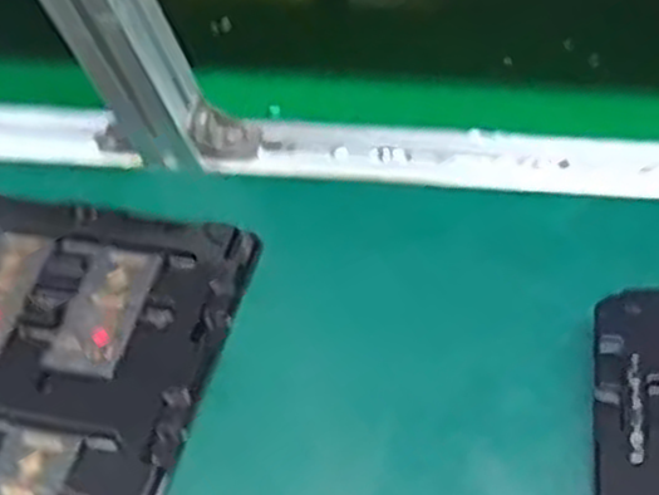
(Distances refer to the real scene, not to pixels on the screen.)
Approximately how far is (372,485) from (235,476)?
2.99 inches

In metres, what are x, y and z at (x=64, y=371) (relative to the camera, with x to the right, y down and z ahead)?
(-0.150, 0.073, 0.603)

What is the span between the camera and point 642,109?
63.9 cm

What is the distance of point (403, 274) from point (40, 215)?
243 mm

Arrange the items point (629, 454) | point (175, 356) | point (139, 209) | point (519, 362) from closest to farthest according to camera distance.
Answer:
point (629, 454)
point (519, 362)
point (175, 356)
point (139, 209)

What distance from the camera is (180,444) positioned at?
56.4 cm

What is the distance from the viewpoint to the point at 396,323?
22.34 inches

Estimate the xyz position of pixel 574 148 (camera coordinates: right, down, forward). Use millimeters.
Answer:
(159, -65, 629)

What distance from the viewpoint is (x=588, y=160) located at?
62.6 cm

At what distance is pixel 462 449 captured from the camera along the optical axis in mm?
525

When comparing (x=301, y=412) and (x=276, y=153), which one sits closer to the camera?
(x=301, y=412)

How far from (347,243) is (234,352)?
0.094m

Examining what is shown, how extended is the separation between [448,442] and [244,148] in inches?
9.94

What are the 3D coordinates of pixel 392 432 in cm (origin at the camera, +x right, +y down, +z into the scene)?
(3.5, 10.3, 54.1)

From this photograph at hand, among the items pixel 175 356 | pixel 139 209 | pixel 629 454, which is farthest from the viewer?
pixel 139 209

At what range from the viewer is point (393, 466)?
532 mm

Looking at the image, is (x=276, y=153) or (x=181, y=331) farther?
(x=276, y=153)

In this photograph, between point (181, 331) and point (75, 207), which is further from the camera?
point (75, 207)

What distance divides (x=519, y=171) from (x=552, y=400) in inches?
7.00

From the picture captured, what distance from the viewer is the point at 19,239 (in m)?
0.665

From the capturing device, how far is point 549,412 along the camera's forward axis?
517 millimetres

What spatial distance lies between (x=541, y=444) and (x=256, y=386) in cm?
16.8

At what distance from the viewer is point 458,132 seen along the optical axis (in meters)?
0.655
